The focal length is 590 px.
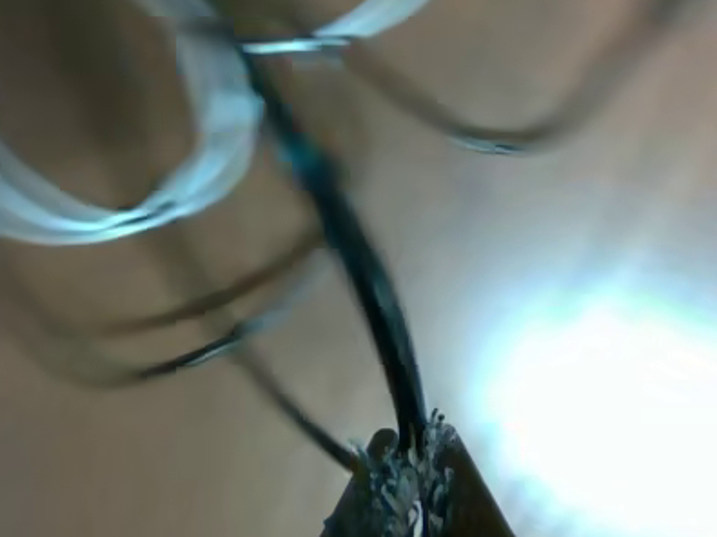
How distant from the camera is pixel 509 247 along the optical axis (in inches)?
8.08

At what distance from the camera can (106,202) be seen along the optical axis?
0.196m

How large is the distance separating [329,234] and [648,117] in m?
0.118

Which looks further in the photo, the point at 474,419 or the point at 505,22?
the point at 474,419

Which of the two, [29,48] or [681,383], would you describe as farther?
[681,383]

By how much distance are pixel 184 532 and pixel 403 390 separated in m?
0.098

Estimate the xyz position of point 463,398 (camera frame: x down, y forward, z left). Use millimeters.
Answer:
(48, 216, -39)

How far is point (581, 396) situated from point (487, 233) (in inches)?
2.95

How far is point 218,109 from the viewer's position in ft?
0.629

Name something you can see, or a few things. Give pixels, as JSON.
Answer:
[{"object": "white cable", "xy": [15, 205]}]

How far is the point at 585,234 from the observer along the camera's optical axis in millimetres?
205

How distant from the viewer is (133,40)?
0.187 meters

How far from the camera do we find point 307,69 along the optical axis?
0.624ft

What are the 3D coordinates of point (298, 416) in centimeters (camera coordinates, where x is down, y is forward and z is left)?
(5.4, 21.5, 2.1)

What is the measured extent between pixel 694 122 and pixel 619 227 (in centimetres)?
4.4

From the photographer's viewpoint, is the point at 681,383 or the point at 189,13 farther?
the point at 681,383

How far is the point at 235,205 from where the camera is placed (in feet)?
0.650

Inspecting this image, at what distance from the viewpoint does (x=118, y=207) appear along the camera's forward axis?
0.646 feet
